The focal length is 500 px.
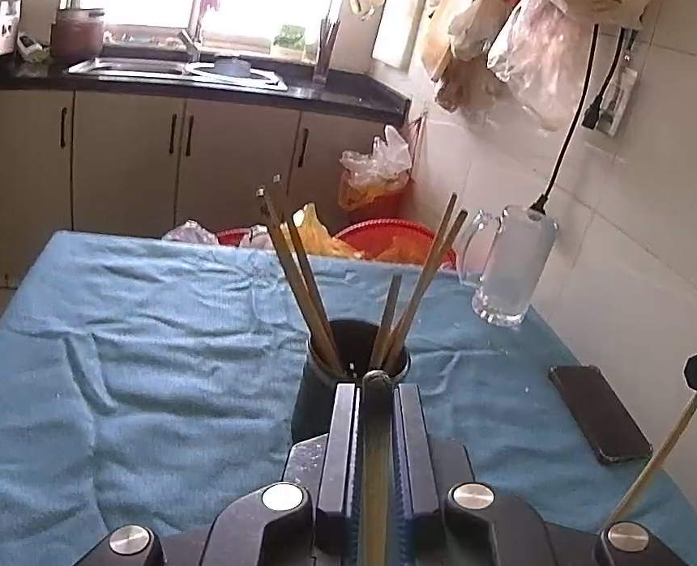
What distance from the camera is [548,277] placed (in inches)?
33.90

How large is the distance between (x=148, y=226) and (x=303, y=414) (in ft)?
4.53

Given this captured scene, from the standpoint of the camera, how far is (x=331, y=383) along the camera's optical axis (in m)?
0.35

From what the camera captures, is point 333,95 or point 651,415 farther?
point 333,95

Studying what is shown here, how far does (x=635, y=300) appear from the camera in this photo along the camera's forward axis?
0.65 metres

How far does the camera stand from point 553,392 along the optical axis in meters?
0.55

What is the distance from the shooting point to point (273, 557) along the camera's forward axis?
69 mm

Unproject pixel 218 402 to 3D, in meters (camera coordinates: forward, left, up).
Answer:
(0.431, 0.118, -0.107)

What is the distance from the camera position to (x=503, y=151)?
3.346 feet

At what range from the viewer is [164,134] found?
4.692 ft

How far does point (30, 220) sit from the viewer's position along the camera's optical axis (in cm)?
146.1

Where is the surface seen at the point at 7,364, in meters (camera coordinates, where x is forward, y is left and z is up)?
(0.386, 0.323, -0.079)

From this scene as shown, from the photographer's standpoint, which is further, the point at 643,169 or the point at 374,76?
the point at 374,76

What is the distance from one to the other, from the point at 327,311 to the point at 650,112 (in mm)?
562

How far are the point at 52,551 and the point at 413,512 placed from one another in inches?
12.35

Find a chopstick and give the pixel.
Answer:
(378, 533)

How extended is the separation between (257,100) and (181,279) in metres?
1.02

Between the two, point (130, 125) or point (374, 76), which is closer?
point (130, 125)
